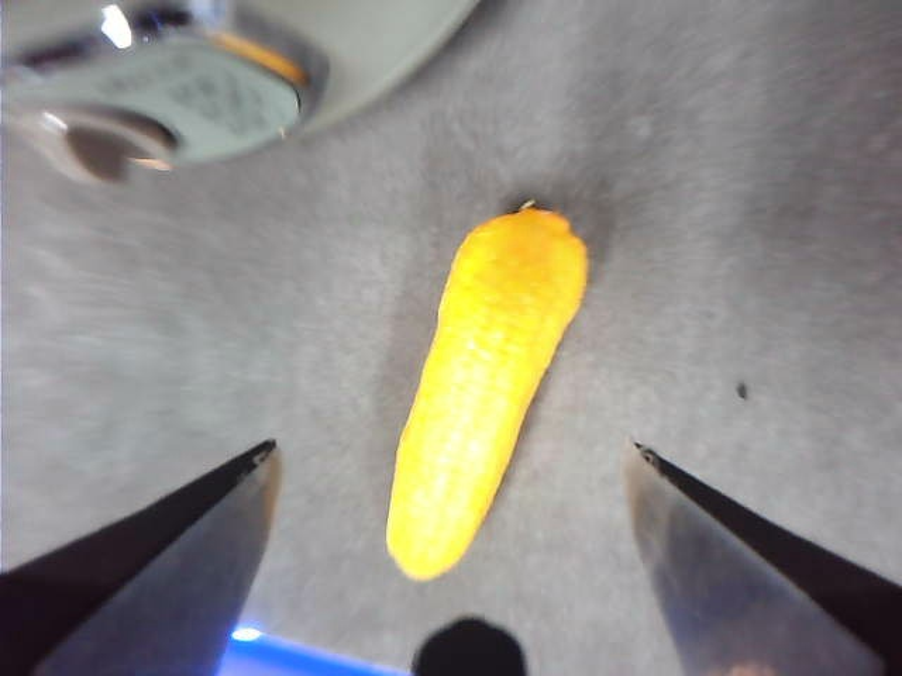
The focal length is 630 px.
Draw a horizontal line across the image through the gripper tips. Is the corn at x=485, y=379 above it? yep
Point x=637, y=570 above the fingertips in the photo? nope
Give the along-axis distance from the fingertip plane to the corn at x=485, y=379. about 0.087 metres
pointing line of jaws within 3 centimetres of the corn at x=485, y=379 yep
